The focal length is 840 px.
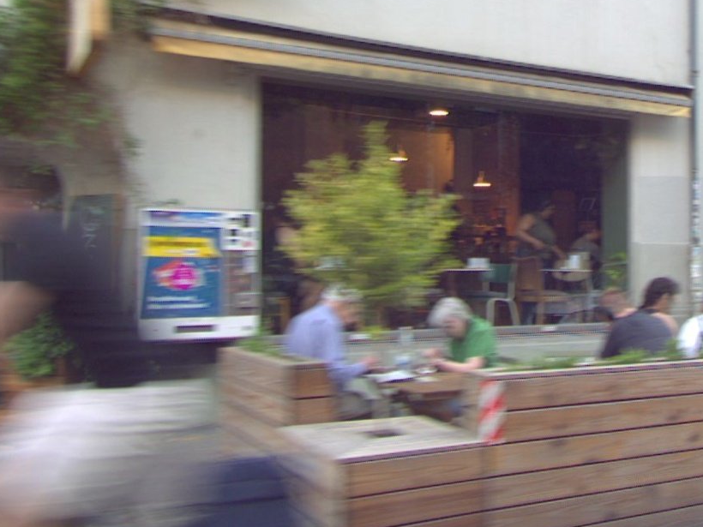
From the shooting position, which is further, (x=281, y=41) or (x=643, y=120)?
(x=643, y=120)

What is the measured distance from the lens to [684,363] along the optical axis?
4.31 meters

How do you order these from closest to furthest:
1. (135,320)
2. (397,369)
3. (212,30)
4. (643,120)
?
(135,320), (397,369), (212,30), (643,120)

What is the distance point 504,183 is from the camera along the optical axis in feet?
44.0

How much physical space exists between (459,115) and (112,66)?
7.99 m

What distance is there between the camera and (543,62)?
8644mm

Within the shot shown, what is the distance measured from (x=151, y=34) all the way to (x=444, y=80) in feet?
9.20

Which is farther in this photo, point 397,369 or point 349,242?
point 397,369

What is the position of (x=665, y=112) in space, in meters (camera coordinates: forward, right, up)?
(9.48, 3.69, 1.71)

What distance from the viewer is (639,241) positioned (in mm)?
9319

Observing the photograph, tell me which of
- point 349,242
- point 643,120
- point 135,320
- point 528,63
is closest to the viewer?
point 135,320

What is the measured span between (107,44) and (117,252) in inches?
196

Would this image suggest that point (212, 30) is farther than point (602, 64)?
No

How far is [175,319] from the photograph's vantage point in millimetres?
2442

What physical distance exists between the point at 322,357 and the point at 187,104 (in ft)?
12.1

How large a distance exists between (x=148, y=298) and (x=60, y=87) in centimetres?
509

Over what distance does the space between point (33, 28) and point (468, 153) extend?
8.75 metres

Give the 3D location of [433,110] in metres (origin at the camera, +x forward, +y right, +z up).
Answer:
(14.00, 1.39, 2.44)

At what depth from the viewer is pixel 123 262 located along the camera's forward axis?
2.32m

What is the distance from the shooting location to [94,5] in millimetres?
5910

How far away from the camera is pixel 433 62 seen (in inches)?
315

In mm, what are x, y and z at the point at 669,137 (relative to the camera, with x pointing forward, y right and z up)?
(9459, 3723, 1424)

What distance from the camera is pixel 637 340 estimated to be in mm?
4831
